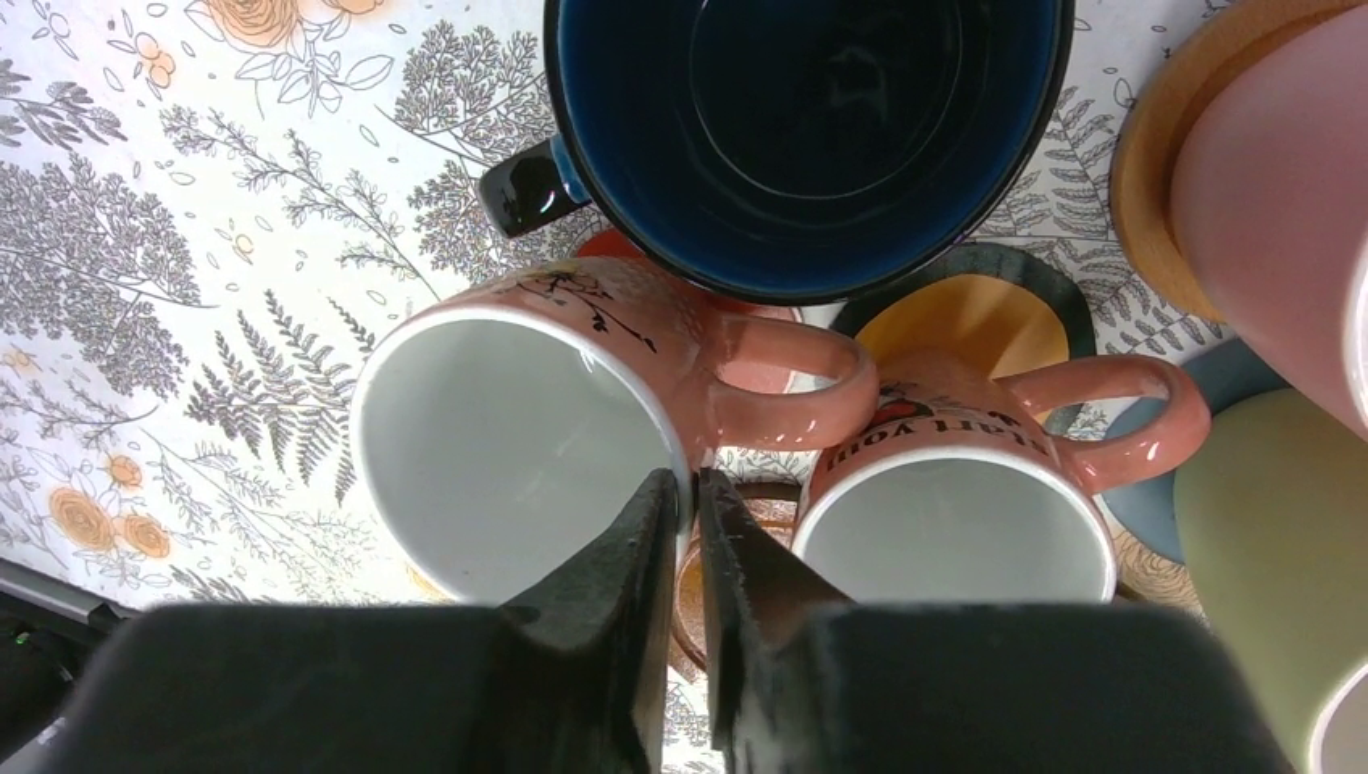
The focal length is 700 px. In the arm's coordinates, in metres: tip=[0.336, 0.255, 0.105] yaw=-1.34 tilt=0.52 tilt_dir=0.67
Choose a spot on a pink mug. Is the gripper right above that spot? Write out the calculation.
Pink mug: pixel (1270, 176)
Going straight down, the gripper lands at: (687, 480)
Offset right in the image ≈ 0.104 m
Offset up in the image ≈ 0.062 m
Image right, in the arm's axes = (cos(yaw), sin(yaw)) = (cos(-1.34), sin(-1.34)) = (0.229, -0.973)
Image up, in the arm's axes = (-sin(yaw), cos(yaw)) = (0.973, 0.229)
Move = offset right × image right + offset up × image up = 0.104 × (0.229, -0.973) + 0.062 × (0.973, 0.229) = (0.084, -0.087) m
Goal = tip + move = (0.336, 0.255) + (0.084, -0.087) = (0.420, 0.168) m
Distance to move = √(0.084² + (-0.087)²) = 0.121 m
Lined up (within 0.02 m)? 0.121 ≥ 0.02, so no
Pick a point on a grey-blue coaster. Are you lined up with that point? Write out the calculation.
Grey-blue coaster: pixel (1233, 378)
Going straight down, the gripper lands at: (687, 480)
Offset right in the image ≈ 0.144 m
Offset up in the image ≈ -0.003 m
Image right, in the arm's axes = (cos(yaw), sin(yaw)) = (cos(-1.34), sin(-1.34)) = (0.229, -0.973)
Image up, in the arm's axes = (-sin(yaw), cos(yaw)) = (0.973, 0.229)
Move = offset right × image right + offset up × image up = 0.144 × (0.229, -0.973) + (-0.003) × (0.973, 0.229) = (0.030, -0.141) m
Goal = tip + move = (0.336, 0.255) + (0.030, -0.141) = (0.366, 0.114) m
Distance to move = √(0.030² + (-0.141)²) = 0.144 m
Lined up (within 0.02 m)? 0.144 ≥ 0.02, so no
